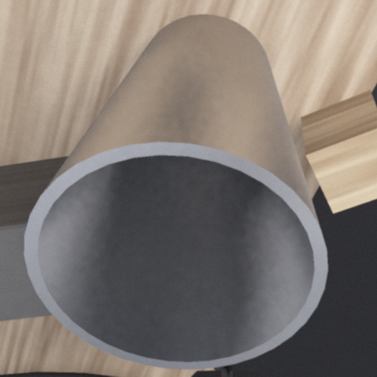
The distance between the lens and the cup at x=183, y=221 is 19.4 cm.
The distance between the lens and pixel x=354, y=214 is 25.2 cm.
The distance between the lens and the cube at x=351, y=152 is 20.3 cm.
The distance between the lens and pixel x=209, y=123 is 12.8 cm.
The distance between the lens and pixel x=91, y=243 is 16.6 cm.
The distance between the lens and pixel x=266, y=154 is 12.7 cm.
